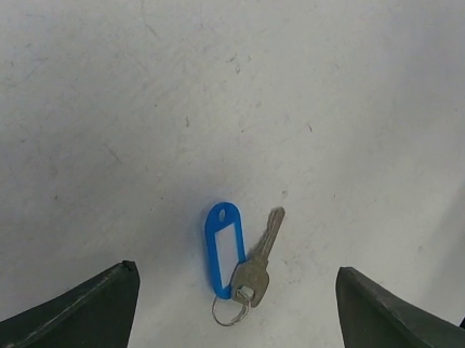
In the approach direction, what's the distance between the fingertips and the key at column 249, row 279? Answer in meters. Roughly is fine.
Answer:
0.03
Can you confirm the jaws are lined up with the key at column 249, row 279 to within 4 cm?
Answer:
No.
